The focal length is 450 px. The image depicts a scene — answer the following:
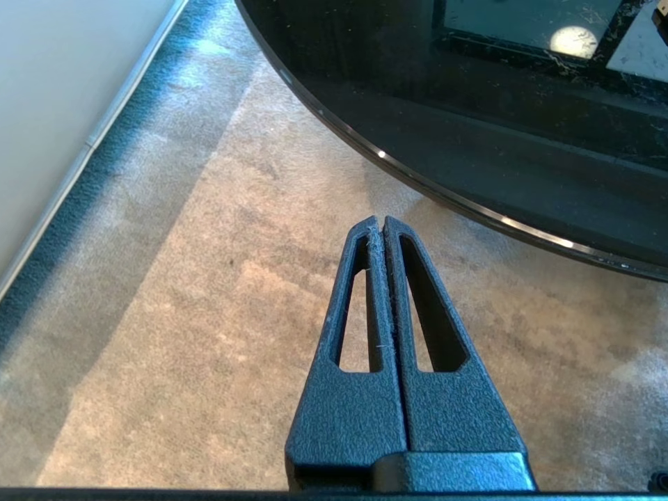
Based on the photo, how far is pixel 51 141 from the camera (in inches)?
26.71

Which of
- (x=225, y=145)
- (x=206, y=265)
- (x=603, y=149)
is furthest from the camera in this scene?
(x=225, y=145)

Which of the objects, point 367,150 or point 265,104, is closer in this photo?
point 367,150

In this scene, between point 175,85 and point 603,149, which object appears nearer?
point 603,149

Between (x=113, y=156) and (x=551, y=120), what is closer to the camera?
(x=551, y=120)

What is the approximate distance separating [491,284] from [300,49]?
0.482 meters

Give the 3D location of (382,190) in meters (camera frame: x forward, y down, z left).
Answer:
(0.781, -0.104, -0.084)

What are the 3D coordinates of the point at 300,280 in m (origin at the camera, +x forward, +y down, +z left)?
(0.748, 0.049, 0.054)

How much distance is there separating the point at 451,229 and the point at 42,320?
2.391 ft

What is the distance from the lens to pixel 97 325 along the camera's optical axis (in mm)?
778

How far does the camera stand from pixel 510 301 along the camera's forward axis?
26.91 inches

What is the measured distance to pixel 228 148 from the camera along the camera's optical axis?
86.2 centimetres

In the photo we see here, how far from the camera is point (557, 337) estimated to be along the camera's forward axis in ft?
2.157

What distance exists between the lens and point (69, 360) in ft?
2.511

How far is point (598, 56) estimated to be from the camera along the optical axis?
0.328 meters

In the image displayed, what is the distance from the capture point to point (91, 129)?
2.432ft

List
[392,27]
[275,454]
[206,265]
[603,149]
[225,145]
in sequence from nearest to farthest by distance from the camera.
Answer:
[603,149] < [392,27] < [275,454] < [206,265] < [225,145]

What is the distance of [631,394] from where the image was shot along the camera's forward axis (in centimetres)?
61.7

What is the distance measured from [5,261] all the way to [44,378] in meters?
0.216

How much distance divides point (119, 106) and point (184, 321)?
384 mm

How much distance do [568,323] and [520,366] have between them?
0.322 feet

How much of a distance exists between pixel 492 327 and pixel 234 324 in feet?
1.337

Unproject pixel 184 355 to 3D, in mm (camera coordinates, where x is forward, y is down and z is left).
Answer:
(735, 170, 242)
